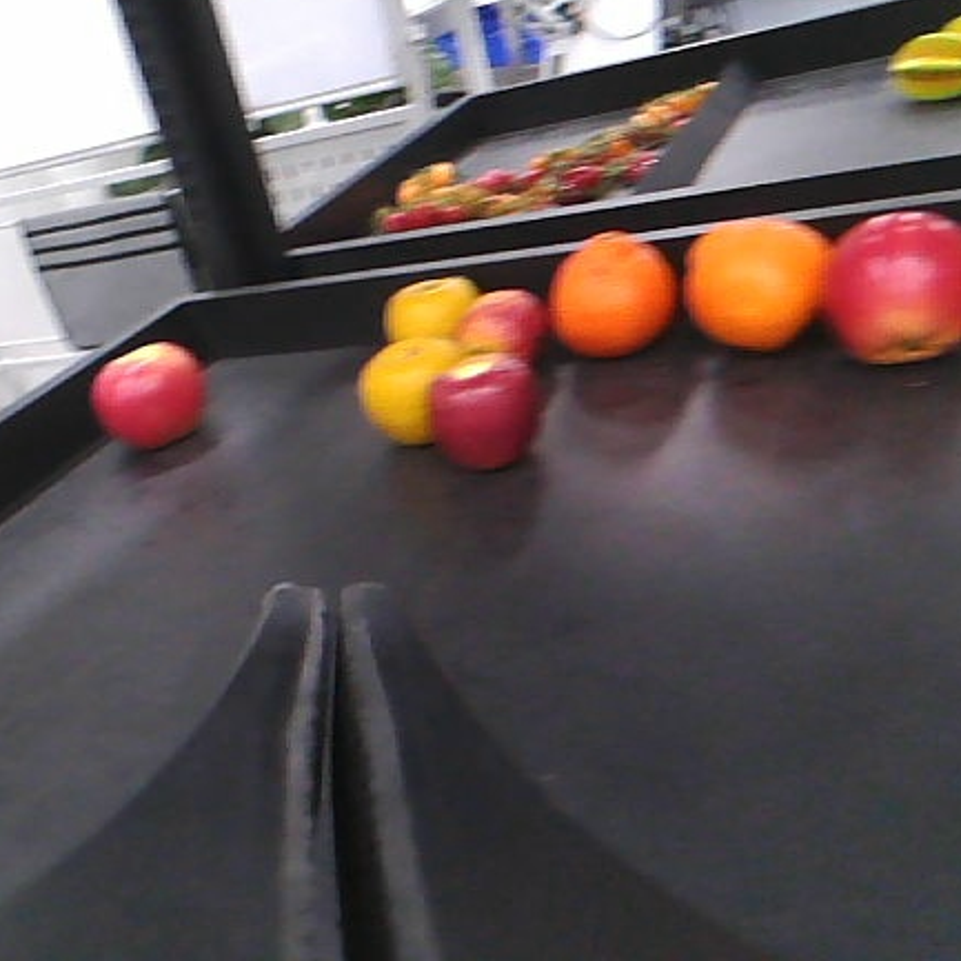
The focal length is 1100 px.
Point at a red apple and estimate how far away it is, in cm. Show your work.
Pixel: (908, 285)
Endpoints: (908, 211), (908, 360)
Span in pixels = 360 − 211 = 149 px
Real span ≈ 9.4 cm
Depth = focal length × real span ÷ span in pixels = 1100 × 9.4 ÷ 149 = 69.4 cm
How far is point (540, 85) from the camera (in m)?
1.72
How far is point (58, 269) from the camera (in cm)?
226.3
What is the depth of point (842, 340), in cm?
73.8
